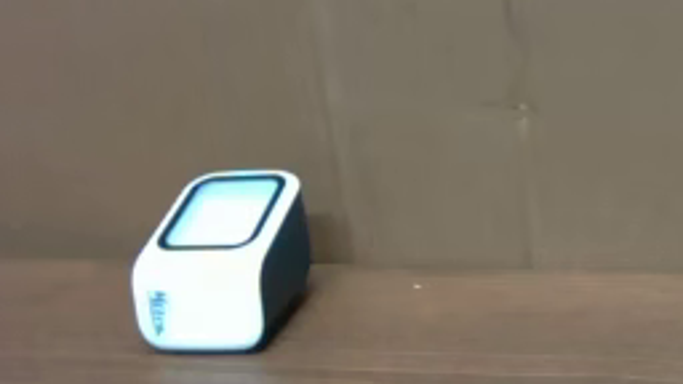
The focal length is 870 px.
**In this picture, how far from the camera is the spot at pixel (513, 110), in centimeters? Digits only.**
61.2

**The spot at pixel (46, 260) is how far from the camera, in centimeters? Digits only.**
86.5

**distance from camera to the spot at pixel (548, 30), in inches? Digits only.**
23.0

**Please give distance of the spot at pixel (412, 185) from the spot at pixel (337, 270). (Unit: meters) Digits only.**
0.094

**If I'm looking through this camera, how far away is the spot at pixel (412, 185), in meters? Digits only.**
0.668

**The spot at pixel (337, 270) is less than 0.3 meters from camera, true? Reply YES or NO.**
NO.

